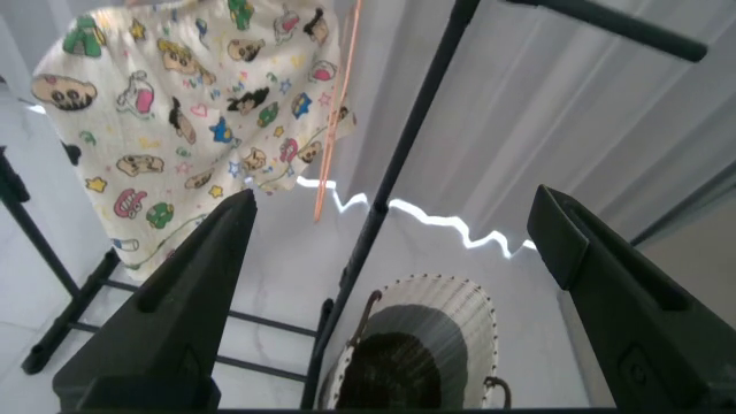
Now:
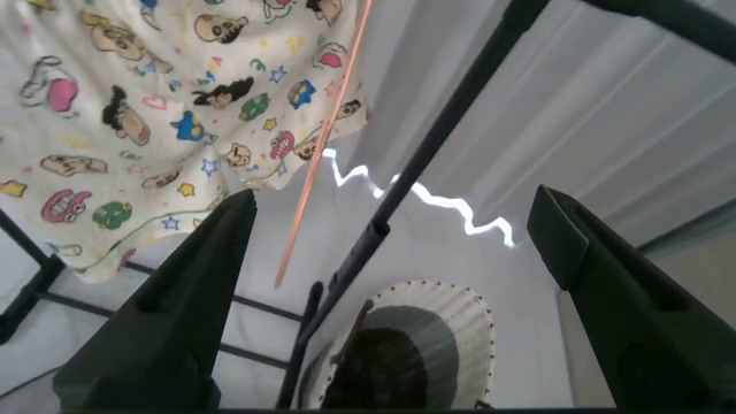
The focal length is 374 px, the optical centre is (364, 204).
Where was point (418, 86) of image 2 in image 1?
[404, 113]
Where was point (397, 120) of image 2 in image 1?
[389, 145]
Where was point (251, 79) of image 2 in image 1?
[267, 89]
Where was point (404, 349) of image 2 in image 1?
[415, 353]
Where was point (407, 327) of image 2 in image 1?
[416, 329]
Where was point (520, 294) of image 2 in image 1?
[523, 301]
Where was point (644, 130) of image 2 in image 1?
[608, 132]
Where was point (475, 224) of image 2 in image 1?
[472, 239]
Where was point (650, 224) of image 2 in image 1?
[634, 222]
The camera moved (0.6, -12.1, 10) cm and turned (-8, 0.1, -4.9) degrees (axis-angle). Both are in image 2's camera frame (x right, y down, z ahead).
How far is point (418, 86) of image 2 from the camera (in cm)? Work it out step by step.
Same point in image 1: (404, 113)
Lens distortion: small
Without the rotation = (404, 113) rotated by (8, -0.1, 4.9) degrees = (415, 59)
Disparity in y = 59 - 86 = -27 px
Pixels from centre = 59 - 204 = -145 px
Depth = (focal length * move down - pixels from centre * move ahead) / disparity = (374 * (-12.1) - (-145) * 10) / (-27) = (-4525.4 - (-1450)) / (-27) = -3075.4 / (-27) = 113.9 cm
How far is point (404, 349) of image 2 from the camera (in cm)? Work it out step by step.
Same point in image 1: (415, 353)
Lens distortion: small
Without the rotation = (415, 353) rotated by (8, -0.1, 4.9) degrees = (402, 299)
Disparity in y = 299 - 349 = -50 px
Pixels from centre = 299 - 204 = 95 px
Depth = (focal length * move down - pixels from centre * move ahead) / disparity = (374 * (-12.1) - 95 * 10) / (-50) = (-4525.4 - 950) / (-50) = -5475.4 / (-50) = 109.5 cm
